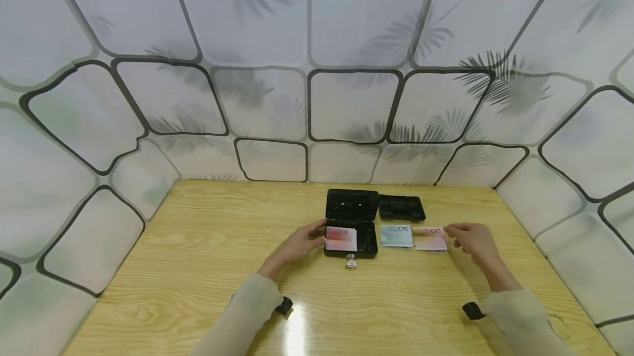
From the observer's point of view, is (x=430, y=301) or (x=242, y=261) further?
(x=242, y=261)

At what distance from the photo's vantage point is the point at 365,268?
551 mm

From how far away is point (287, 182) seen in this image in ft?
2.472

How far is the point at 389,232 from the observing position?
61.5 centimetres

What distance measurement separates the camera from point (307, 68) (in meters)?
0.465

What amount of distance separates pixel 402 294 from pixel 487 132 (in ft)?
1.563

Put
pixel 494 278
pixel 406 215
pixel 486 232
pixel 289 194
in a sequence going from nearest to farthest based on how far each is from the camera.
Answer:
pixel 494 278, pixel 486 232, pixel 406 215, pixel 289 194

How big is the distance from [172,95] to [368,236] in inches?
22.46

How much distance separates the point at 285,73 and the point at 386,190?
446 mm

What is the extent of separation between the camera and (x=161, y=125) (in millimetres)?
579

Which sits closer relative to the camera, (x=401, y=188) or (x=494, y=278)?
(x=494, y=278)

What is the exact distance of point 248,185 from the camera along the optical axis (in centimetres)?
74.8

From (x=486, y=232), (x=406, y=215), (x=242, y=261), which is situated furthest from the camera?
(x=406, y=215)

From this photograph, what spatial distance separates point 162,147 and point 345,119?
0.474 metres

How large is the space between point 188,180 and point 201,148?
0.159m

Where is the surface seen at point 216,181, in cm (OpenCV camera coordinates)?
(-30.8, 1.4, 74.4)

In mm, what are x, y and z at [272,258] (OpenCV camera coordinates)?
(-86, 175, 474)

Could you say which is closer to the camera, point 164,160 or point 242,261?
point 242,261

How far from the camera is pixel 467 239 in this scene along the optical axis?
49.1 centimetres

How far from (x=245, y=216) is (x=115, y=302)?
0.311m

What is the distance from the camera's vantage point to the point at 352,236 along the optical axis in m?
0.602

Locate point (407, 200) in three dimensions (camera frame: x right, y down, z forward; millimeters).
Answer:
(256, 70, 685)

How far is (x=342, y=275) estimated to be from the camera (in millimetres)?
538
